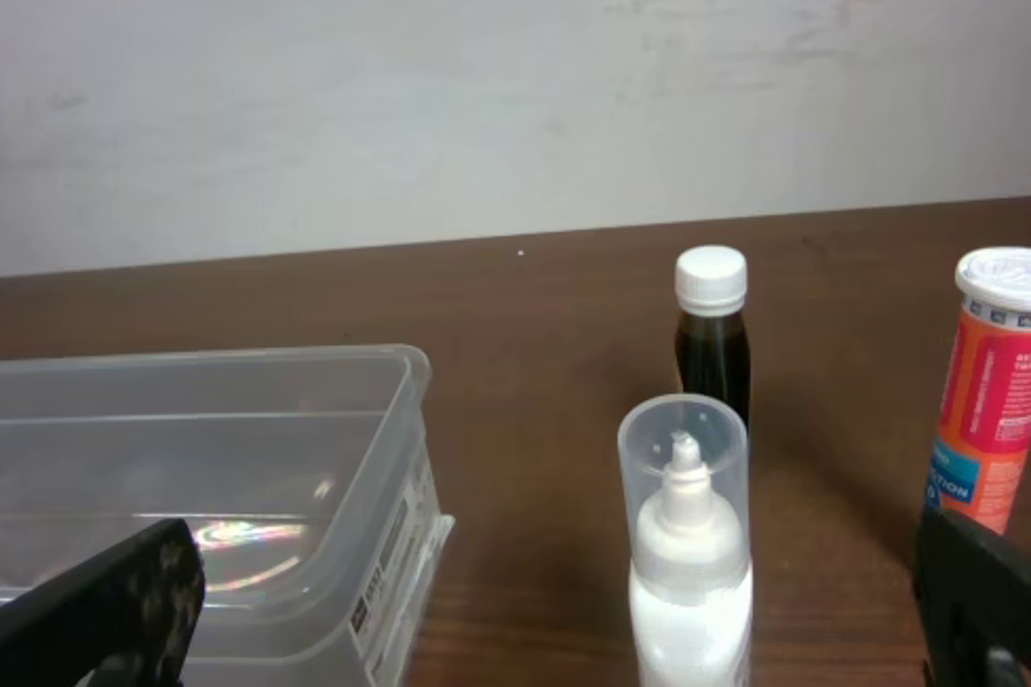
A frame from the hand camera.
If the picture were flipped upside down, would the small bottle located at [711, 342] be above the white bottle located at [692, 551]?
No

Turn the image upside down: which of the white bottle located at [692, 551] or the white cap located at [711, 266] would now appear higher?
The white bottle

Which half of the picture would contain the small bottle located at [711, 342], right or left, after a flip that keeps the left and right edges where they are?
Right

